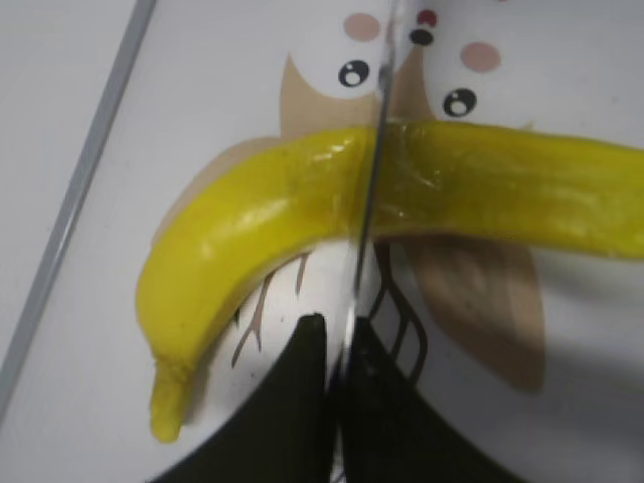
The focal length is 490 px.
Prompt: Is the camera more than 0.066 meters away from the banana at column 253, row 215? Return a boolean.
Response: True

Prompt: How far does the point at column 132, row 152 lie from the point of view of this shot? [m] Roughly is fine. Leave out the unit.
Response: 0.20

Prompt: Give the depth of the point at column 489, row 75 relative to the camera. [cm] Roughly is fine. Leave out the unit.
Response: 18

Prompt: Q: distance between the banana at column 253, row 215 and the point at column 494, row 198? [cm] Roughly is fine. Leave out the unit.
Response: 8

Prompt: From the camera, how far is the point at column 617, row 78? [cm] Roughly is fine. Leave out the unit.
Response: 17

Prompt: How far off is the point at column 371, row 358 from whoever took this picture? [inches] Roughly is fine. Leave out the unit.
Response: 4

